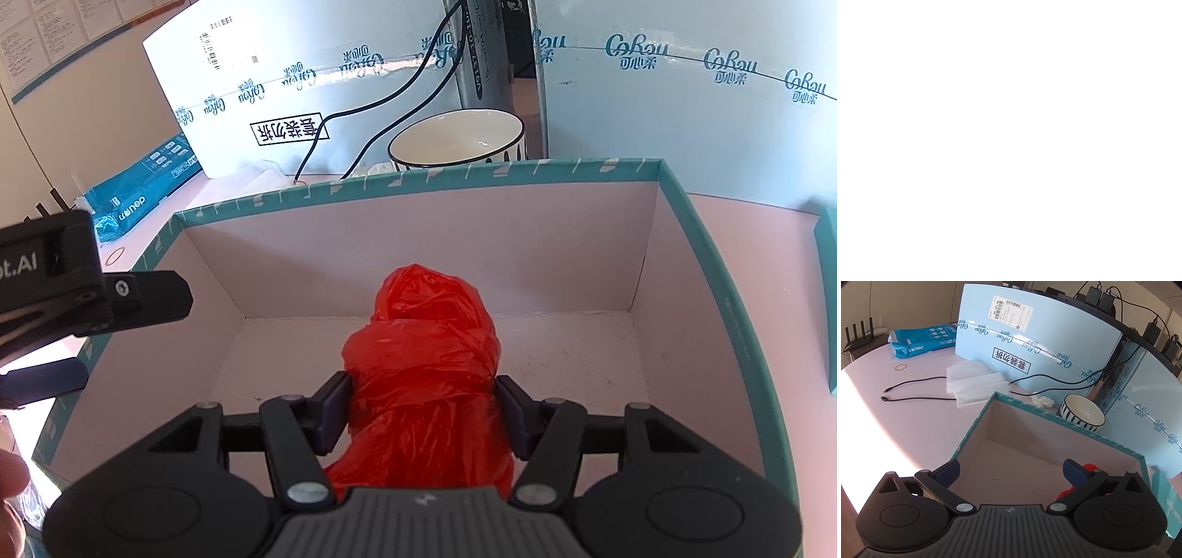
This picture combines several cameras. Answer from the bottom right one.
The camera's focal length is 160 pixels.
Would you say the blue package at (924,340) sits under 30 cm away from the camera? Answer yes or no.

no

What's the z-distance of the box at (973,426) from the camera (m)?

Seen from the camera, the box at (973,426) lies at a depth of 0.189 m.

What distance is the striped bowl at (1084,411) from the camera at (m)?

The camera sees the striped bowl at (1084,411) at a depth of 0.374 m.

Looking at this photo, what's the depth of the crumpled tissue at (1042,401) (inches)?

The crumpled tissue at (1042,401) is at a depth of 16.1 in.

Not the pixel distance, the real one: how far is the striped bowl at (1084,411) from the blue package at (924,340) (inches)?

The distance of the striped bowl at (1084,411) from the blue package at (924,340) is about 23.5 in.

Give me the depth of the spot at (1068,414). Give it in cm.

Looking through the camera, the spot at (1068,414) is about 31.9 cm away.

